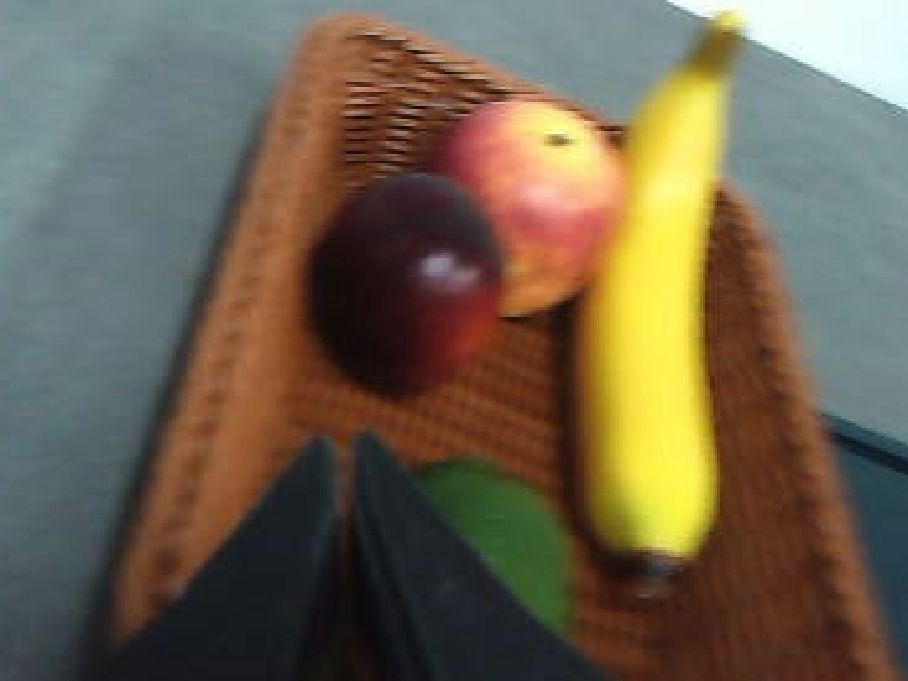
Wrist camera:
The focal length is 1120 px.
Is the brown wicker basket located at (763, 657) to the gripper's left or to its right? Right
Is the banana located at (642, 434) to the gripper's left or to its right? Right
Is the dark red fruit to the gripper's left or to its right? Right
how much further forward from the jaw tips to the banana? Around 0.196m
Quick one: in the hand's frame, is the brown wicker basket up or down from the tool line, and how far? 0.157m down
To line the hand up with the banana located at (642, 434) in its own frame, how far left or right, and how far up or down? 0.091m right, then 0.119m down
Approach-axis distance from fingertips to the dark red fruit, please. Around 0.202m
